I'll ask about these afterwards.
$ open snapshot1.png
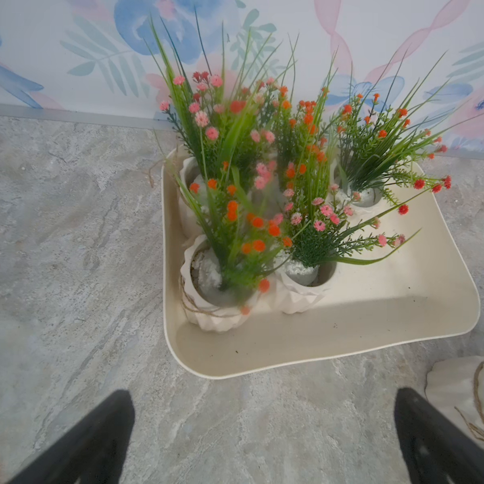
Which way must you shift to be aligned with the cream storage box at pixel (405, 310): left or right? Right
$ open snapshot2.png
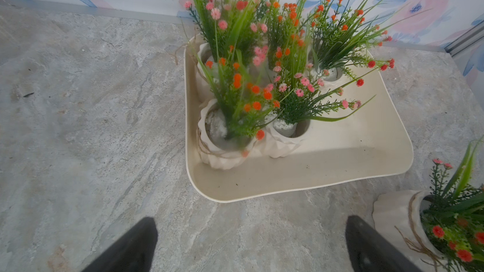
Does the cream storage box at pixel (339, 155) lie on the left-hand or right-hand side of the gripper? Right
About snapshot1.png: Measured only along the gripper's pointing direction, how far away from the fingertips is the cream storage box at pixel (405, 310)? Approx. 241 millimeters
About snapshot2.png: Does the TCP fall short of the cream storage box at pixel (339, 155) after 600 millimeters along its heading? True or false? False
